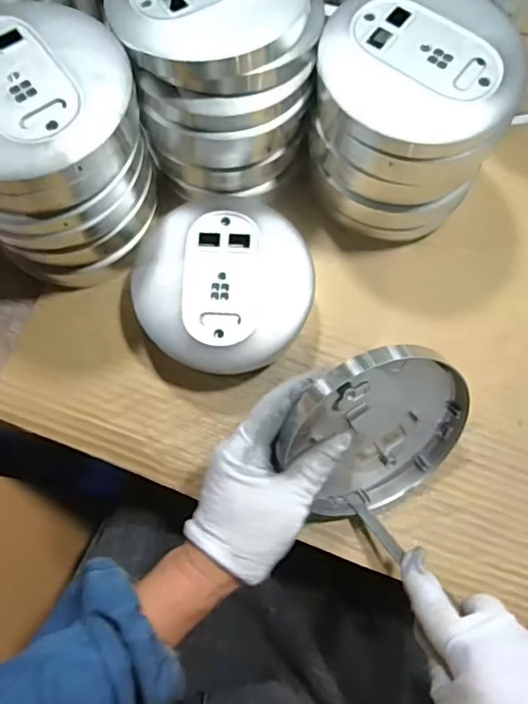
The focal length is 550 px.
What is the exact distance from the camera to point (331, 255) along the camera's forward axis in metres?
0.460

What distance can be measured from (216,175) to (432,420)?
25.3 cm

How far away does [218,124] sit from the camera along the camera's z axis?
397mm

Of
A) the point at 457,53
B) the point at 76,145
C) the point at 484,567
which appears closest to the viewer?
the point at 76,145

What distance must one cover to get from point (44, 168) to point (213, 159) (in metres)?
0.143

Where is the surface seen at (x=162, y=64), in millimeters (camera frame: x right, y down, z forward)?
(-68, -193, 360)

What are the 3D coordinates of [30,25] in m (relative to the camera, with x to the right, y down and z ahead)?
(-0.148, -0.207, 0.337)

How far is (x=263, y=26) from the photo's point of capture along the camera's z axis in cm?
34.4

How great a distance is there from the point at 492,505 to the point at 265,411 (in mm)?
205

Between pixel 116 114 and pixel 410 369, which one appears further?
pixel 410 369

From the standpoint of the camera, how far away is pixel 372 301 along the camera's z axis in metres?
0.454

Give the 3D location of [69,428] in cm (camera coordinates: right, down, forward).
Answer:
(-15.1, 5.9, 42.6)

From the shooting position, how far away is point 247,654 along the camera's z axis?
0.441 m

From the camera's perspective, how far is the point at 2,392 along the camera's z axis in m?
0.428

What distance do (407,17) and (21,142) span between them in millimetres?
261

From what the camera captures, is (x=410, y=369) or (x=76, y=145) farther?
(x=410, y=369)

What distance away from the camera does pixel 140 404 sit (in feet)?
1.418

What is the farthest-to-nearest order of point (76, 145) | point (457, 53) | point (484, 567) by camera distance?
point (484, 567) → point (457, 53) → point (76, 145)

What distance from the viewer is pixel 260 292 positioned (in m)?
0.402

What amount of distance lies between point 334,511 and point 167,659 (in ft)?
0.487

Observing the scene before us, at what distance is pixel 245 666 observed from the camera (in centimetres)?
43.6

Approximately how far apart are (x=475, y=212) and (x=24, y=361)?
401 mm

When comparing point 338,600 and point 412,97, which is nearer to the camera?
point 412,97
